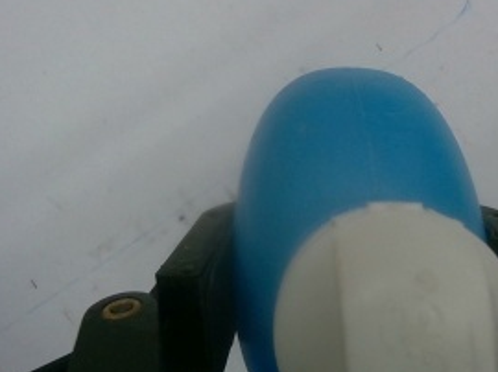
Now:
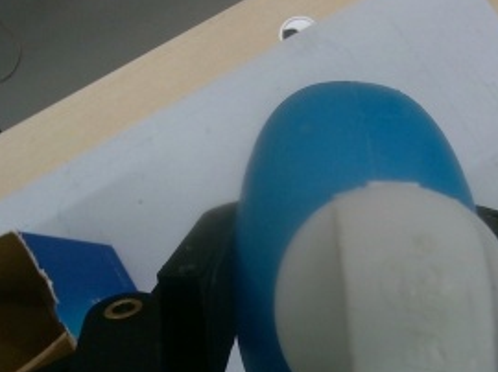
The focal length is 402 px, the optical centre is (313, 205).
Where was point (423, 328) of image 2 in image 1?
moved
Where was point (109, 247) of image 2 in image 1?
out of view
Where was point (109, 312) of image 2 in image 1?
on the gripper
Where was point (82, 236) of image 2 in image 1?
out of view
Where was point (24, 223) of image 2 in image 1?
out of view
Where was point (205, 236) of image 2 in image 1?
on the gripper
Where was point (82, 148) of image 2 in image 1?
out of view
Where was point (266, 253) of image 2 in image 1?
on the gripper
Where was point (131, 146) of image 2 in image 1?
out of view
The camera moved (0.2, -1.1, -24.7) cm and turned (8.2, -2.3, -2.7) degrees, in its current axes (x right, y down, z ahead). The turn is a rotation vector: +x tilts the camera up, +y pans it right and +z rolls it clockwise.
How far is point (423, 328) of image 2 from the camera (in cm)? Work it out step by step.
Same point in image 1: it moved, so can't triangulate
Estimated depth ≈ 5.2 cm
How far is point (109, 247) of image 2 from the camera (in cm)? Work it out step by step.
Same point in image 1: out of view, so can't triangulate
Estimated depth ≈ 47.1 cm
